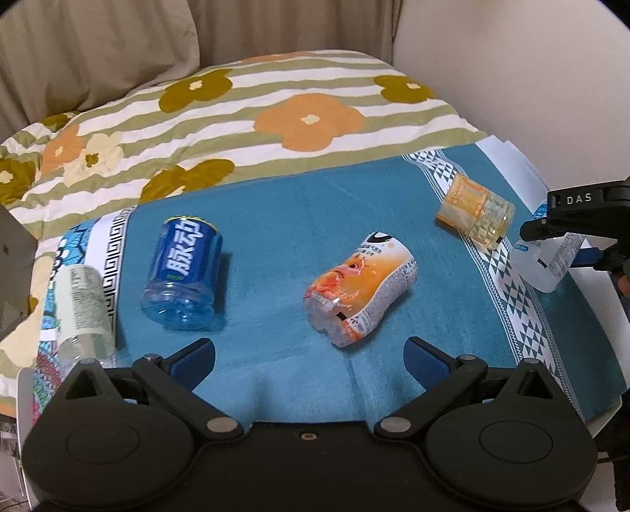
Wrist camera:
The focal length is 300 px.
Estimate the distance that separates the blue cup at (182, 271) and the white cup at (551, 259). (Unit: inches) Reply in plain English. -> The blue cup at (182, 271) and the white cup at (551, 259) are 12.6 inches apart.
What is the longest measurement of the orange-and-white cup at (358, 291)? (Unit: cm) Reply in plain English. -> The length of the orange-and-white cup at (358, 291) is about 9.9 centimetres.
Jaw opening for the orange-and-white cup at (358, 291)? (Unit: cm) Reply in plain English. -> A grasp on the orange-and-white cup at (358, 291) requires a jaw opening of about 5.1 centimetres.
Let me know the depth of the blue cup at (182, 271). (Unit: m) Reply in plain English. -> The range from the camera to the blue cup at (182, 271) is 0.217 metres.
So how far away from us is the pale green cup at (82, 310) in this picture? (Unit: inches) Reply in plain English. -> Along the camera's viewing axis, the pale green cup at (82, 310) is 8.0 inches out.
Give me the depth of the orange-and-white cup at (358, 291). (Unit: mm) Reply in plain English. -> The camera sees the orange-and-white cup at (358, 291) at a depth of 207 millimetres.
